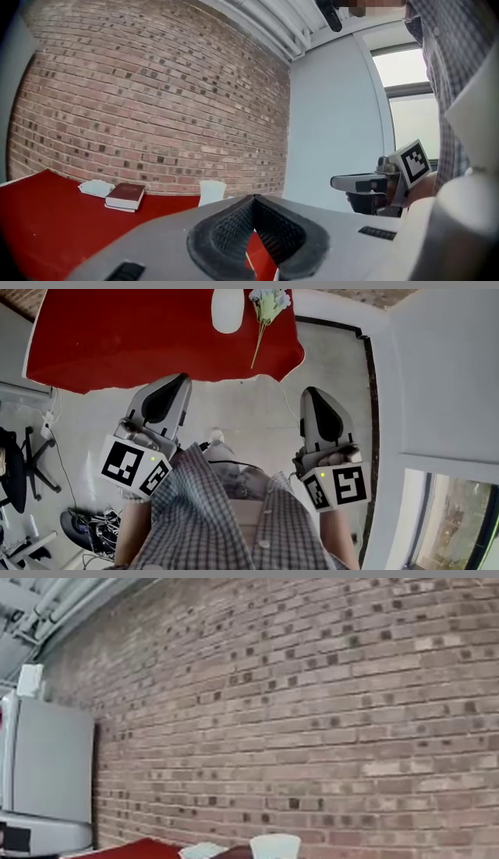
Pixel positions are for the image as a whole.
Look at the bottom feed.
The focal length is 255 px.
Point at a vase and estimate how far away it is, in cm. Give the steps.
Position in the image: (276, 848)
Endpoints: (251, 847), (300, 847)
Size in pixels = 300 - 251 = 49 px
Physical size ≈ 7.7 cm
Distance = focal length * physical size / size in pixels = 255 * 7.7 / 49 = 40.1 cm
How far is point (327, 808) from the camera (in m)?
0.864
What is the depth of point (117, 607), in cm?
168.0
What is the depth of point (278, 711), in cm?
98.7
